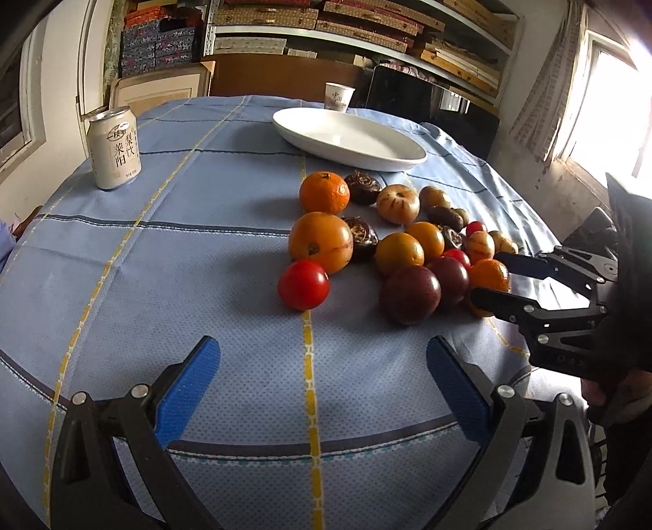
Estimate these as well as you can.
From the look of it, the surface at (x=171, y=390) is 6 cm from the camera.
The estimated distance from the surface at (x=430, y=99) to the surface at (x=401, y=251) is 147 cm.
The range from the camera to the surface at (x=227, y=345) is 13 cm.
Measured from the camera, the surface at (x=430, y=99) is 112 cm away.
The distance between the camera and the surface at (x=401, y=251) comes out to 17 cm.
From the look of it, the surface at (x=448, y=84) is 115 cm from the camera.
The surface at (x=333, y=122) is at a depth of 44 cm.
